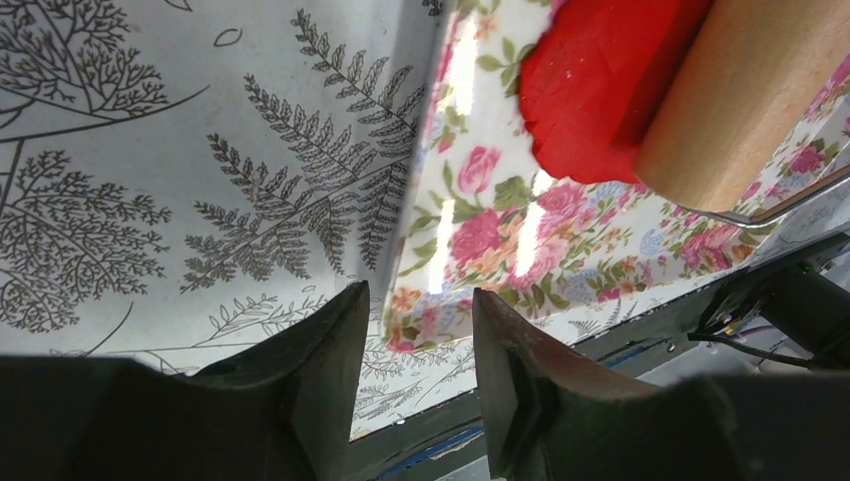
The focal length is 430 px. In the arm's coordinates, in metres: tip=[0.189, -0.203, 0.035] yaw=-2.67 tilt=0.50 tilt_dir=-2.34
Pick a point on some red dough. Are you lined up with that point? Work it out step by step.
Red dough: at (603, 62)
Where the gripper would land: (393, 257)
Gap right in the picture ≈ 0.078 m
Gap up in the picture ≈ 0.063 m
Picture right, in the arm's axes = (cos(yaw), sin(yaw)) = (cos(-2.67), sin(-2.67)) = (-0.891, -0.454)
Picture up, in the arm's axes = (-sin(yaw), cos(yaw)) = (0.454, -0.891)
Move = gap right × picture right + gap up × picture up = 0.078 × (-0.891, -0.454) + 0.063 × (0.454, -0.891) = (-0.041, -0.092) m
Goal = tip + move = (0.189, -0.203) + (-0.041, -0.092) = (0.148, -0.295) m
Length of the move = √((-0.041)² + (-0.092)²) = 0.101 m
Lined up (within 0.02 m)? 0.101 ≥ 0.02, so no
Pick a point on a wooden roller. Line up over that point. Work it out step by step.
Wooden roller: at (771, 45)
Where the gripper would land: (393, 257)
Gap right in the picture ≈ 0.109 m
Gap up in the picture ≈ 0.075 m
Picture right, in the arm's axes = (cos(yaw), sin(yaw)) = (cos(-2.67), sin(-2.67)) = (-0.891, -0.454)
Picture up, in the arm's axes = (-sin(yaw), cos(yaw)) = (0.454, -0.891)
Move = gap right × picture right + gap up × picture up = 0.109 × (-0.891, -0.454) + 0.075 × (0.454, -0.891) = (-0.063, -0.116) m
Goal = tip + move = (0.189, -0.203) + (-0.063, -0.116) = (0.126, -0.319) m
Length of the move = √((-0.063)² + (-0.116)²) = 0.132 m
Lined up before moving (within 0.02 m)? 0.132 ≥ 0.02, so no
